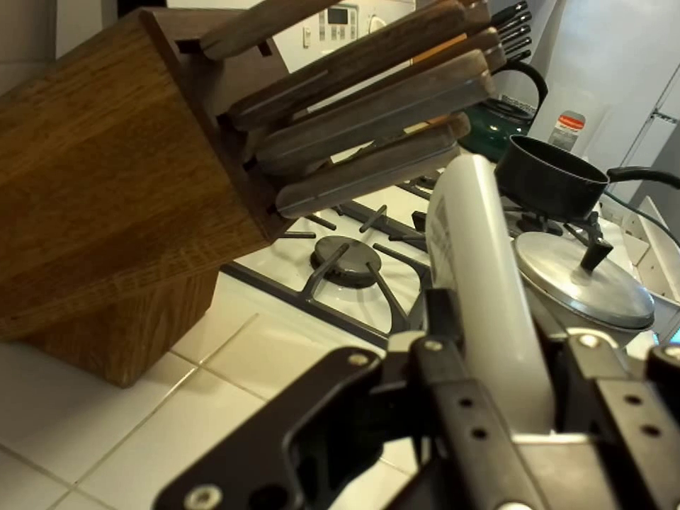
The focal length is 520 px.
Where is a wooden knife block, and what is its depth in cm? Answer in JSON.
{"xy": [94, 192], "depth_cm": 26.9}
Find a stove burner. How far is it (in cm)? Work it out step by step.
Location: (345, 261)
Edges: (314, 249), (373, 272)
Span in pixels = √((373 − 314)² + (272 − 249)²) = 63 px
True span ≈ 7.2 cm
Depth = focal length × true span / span in pixels = 520 × 7.2 / 63 = 59.4 cm
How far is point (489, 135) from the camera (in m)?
1.129
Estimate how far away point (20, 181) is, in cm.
27.5
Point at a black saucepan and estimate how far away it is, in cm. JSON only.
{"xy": [555, 176], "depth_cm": 83.1}
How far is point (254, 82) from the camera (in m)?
0.288
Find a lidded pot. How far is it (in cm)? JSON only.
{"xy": [583, 284], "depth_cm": 51.3}
